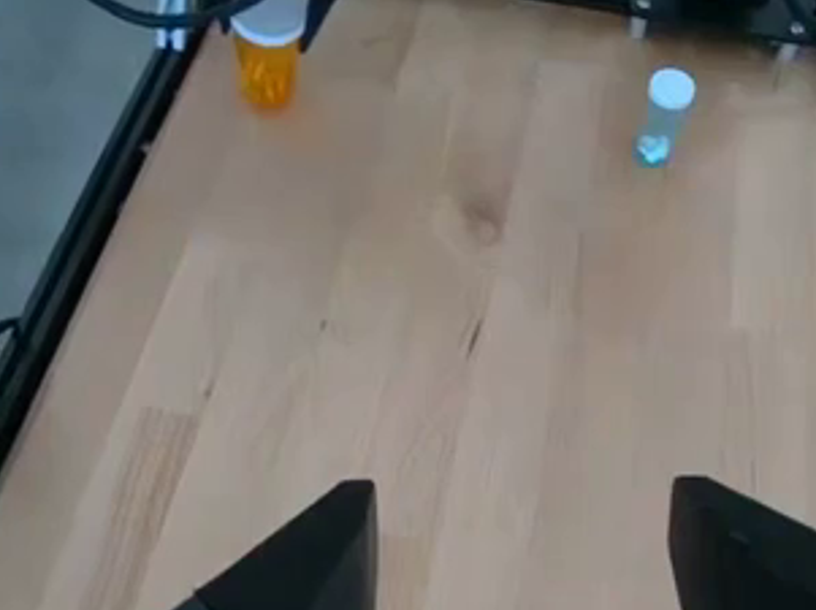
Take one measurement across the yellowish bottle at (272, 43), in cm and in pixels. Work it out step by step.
Physical size ≈ 3.9 cm
Opposite edges: (235, 40), (300, 46)
Size in pixels = √((300 − 235)² + (46 − 40)²) = 65 px
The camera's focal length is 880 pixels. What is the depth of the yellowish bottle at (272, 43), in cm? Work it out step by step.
Distance from the camera = focal length × physical size / size in pixels = 880 × 3.9 / 65 = 52.8 cm
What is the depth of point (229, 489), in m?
0.468
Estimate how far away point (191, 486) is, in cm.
46.9
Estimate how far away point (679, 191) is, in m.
0.564
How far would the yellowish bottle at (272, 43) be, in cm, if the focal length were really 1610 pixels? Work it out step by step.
Distance from the camera = focal length × physical size / size in pixels = 1610 × 3.9 / 65 = 96.6 cm
